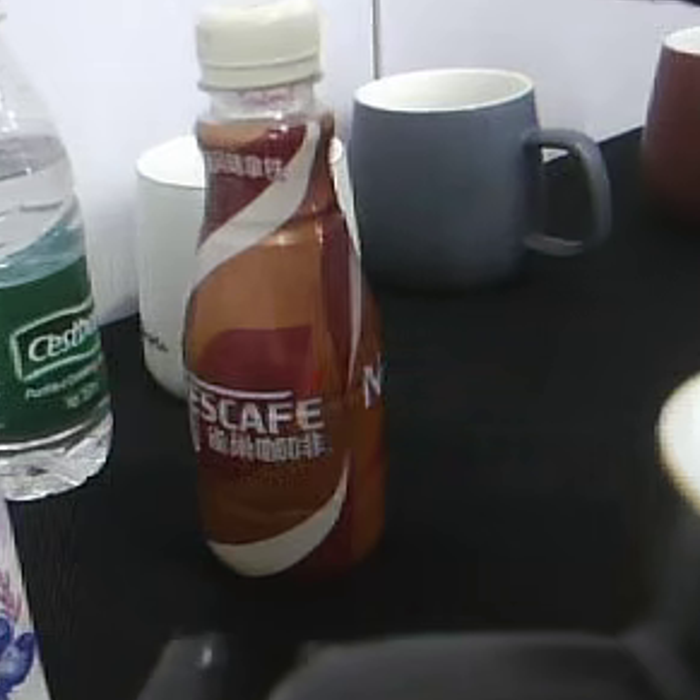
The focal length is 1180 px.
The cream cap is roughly 20 millimetres across.
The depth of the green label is 374 millimetres.
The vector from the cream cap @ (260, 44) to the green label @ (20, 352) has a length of 134 millimetres.
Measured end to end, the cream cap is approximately 31 millimetres.
